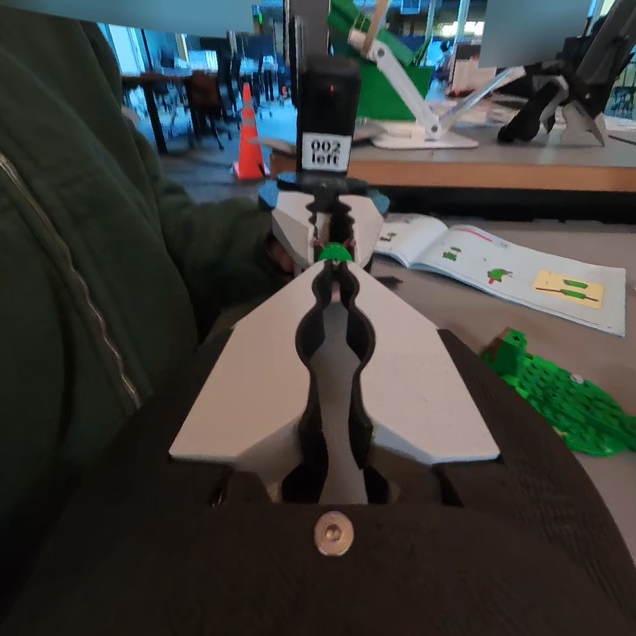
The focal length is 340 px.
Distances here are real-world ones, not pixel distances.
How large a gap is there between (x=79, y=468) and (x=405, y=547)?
0.206m

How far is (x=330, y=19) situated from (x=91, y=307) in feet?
2.542

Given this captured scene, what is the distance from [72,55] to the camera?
0.695ft

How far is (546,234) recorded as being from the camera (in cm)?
42.6

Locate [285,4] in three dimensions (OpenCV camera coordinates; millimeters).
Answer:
(-141, -1397, 1437)

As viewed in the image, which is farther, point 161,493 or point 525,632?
point 161,493

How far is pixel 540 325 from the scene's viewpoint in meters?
0.287

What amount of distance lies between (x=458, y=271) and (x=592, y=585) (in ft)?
1.070

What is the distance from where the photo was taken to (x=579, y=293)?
32.0cm

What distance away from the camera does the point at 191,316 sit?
0.958ft

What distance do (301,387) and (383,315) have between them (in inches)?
1.40

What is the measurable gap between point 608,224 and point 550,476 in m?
0.556

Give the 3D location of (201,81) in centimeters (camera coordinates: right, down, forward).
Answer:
(-125.7, -261.1, 365.8)

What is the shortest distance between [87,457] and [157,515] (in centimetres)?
17.6

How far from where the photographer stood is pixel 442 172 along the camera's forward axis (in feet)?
1.422

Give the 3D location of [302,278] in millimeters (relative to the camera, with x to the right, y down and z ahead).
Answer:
(-5, -14, 120)

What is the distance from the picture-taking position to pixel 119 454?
69 mm

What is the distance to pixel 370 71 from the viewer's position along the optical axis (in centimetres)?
66.3

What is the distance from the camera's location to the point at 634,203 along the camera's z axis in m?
0.451
